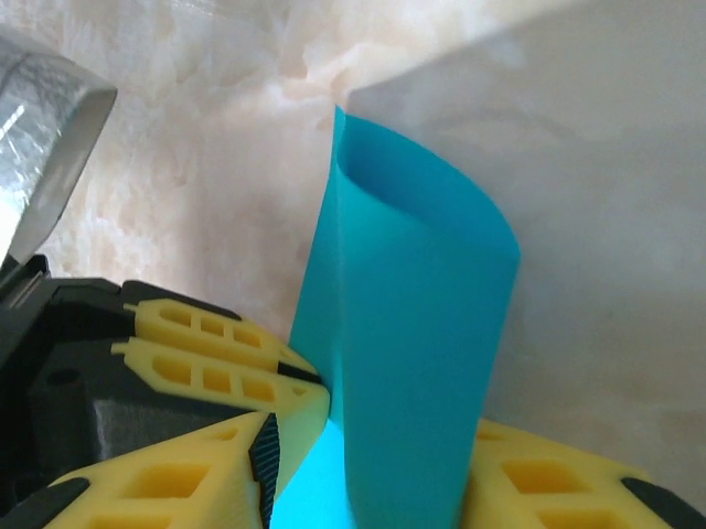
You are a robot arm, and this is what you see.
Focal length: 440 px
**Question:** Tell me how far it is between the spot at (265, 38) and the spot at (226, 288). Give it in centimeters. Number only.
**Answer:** 9.6

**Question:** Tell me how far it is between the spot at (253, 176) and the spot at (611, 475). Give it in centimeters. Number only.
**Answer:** 13.9

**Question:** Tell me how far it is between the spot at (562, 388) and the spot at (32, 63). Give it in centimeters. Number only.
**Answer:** 11.8

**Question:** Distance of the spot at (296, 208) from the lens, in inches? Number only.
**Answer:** 5.8

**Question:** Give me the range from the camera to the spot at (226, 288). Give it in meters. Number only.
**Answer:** 0.180

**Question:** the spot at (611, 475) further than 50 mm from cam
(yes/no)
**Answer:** yes

